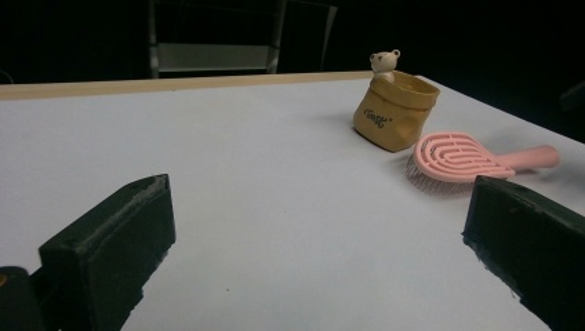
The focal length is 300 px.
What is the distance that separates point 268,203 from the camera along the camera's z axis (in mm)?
245

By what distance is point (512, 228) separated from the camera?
73mm

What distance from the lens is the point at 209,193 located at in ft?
0.788

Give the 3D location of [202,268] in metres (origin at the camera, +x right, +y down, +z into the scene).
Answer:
(-0.055, 0.063, 0.183)

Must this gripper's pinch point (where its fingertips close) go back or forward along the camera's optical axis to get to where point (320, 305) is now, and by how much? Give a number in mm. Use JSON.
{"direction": "forward", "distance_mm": 65}

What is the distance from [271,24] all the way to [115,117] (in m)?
1.785

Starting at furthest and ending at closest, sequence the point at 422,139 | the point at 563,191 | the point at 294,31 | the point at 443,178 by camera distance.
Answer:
the point at 294,31 > the point at 563,191 > the point at 422,139 > the point at 443,178

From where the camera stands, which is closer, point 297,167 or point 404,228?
point 404,228

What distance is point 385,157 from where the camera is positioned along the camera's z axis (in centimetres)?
35.1

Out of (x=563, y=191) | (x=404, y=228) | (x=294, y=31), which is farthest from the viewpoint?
(x=294, y=31)

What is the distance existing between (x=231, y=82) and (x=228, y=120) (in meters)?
0.191

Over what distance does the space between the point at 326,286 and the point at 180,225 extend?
0.107 meters

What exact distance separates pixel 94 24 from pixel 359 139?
127.5 centimetres

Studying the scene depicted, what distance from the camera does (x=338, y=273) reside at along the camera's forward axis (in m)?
0.200

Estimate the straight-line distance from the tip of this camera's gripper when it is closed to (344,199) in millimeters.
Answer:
161

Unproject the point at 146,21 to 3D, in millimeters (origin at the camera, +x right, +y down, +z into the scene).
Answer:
(-709, -702, 1446)

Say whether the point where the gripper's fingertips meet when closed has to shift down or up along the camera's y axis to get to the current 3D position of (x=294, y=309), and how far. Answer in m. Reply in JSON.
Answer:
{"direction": "down", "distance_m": 0.076}

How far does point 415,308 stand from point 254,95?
1.096 feet

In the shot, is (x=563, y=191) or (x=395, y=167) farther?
(x=563, y=191)

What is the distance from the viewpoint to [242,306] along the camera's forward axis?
0.168m

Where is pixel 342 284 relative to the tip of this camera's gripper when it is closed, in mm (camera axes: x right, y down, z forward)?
(23, 70, 80)

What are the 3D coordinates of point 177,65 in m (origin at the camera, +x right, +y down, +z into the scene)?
(-0.648, -0.563, 1.676)

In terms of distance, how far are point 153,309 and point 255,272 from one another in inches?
2.36

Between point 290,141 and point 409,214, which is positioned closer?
point 409,214

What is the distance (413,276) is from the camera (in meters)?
0.211

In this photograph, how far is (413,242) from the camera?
240 millimetres

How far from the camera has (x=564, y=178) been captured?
15.88 inches
